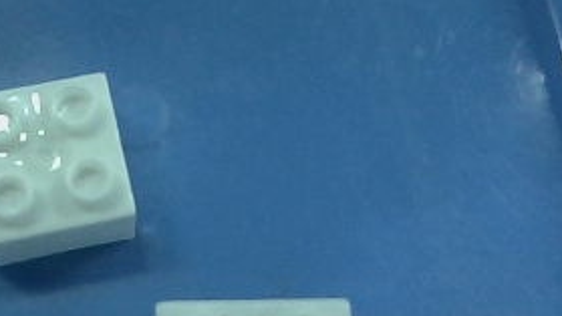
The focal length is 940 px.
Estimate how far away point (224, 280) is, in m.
0.203
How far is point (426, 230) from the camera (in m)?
0.211
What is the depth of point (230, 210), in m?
0.209
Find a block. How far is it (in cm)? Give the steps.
Pixel: (49, 188)
Edges: (29, 87), (60, 251)
Apparent size = √((60 - 29)² + (251 - 87)²) = 167 px
Physical size ≈ 3.5 cm
Depth = focal length × physical size / apparent size = 940 × 3.5 / 167 = 19.7 cm
